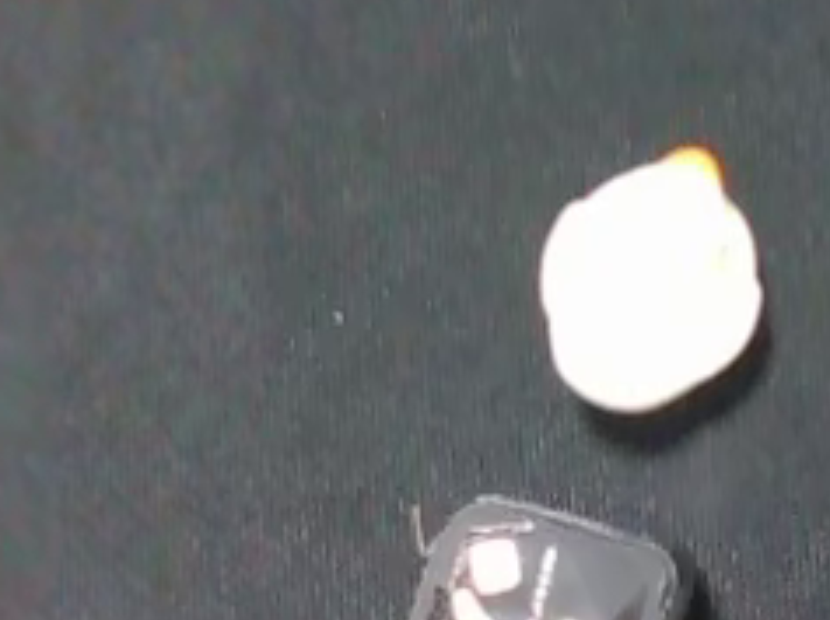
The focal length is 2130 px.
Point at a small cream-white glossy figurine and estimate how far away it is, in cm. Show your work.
Position in the image: (649, 292)
Endpoints: (551, 336), (752, 235)
Size in the image = sqrt((752 - 551)^2 + (336 - 235)^2) = 225 px
Actual size: about 4.7 cm
Distance from the camera = focal length * actual size / size in the image = 2130 * 4.7 / 225 = 44.5 cm
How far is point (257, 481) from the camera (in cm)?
45.8
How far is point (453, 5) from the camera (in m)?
0.472
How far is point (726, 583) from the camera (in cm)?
45.0
